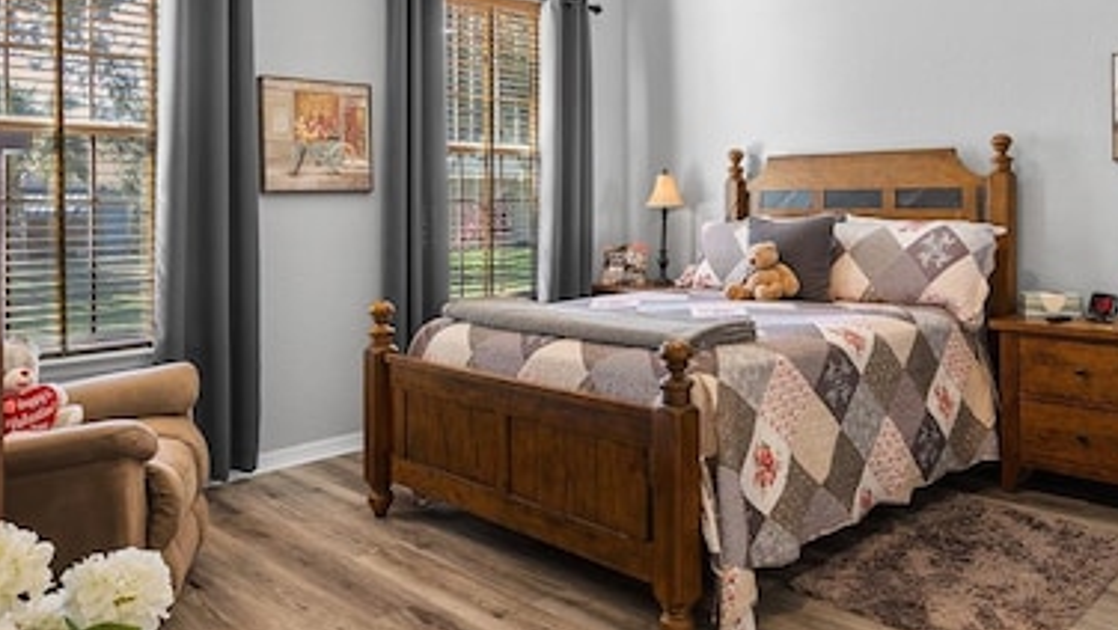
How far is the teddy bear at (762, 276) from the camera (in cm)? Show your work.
Endpoints: (725, 288), (799, 287)
Actual span ≈ 32.0 cm
Span in the image = sqrt((799 - 725)^2 + (288 - 287)^2) = 74 px
Focal length ≈ 920 px
Distance = focal length * actual span / span in the image = 920 * 32.0 / 74 = 397.8 cm
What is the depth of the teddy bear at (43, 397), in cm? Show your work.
Endpoints: (11, 336), (11, 435)
Actual span ≈ 26.4 cm
Span in the image = 435 - 336 = 99 px
Distance = focal length * actual span / span in the image = 920 * 26.4 / 99 = 245.3 cm
